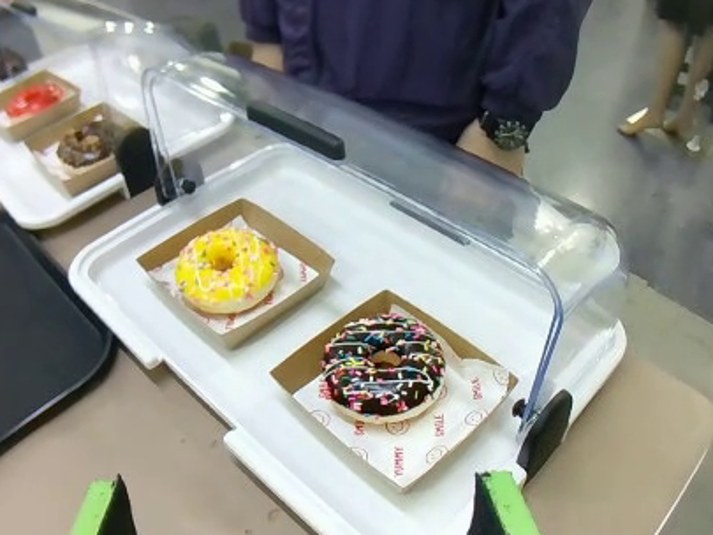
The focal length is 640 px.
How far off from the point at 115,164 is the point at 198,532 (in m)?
0.474

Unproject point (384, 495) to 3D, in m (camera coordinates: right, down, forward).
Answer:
(0.020, 0.160, 0.427)

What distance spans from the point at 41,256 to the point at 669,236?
198.9cm

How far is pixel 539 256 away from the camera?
35.1 centimetres

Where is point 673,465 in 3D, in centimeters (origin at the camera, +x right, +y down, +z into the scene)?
(24.8, 15.2, 43.6)

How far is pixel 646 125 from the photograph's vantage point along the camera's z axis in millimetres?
2419

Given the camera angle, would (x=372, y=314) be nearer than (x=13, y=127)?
Yes

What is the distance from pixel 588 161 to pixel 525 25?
5.957ft

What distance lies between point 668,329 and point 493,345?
56.30 inches

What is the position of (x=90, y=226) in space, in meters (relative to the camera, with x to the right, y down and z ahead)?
(-0.298, -0.048, 0.670)

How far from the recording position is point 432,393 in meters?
0.456

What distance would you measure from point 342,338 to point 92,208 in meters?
0.382

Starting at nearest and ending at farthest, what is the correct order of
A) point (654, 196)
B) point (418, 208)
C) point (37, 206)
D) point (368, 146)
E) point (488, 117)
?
point (418, 208)
point (368, 146)
point (37, 206)
point (488, 117)
point (654, 196)

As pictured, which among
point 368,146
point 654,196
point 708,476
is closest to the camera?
point 368,146

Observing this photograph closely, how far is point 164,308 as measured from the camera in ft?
1.851

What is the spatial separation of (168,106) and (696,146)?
246.9 centimetres

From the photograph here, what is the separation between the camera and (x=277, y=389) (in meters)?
0.499

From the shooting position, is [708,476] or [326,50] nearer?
[326,50]

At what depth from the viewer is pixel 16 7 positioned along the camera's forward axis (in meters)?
0.739

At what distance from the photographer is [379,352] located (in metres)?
0.475

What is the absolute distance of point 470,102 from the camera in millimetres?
803

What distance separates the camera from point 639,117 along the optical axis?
2425 mm

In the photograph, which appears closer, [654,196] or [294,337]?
[294,337]
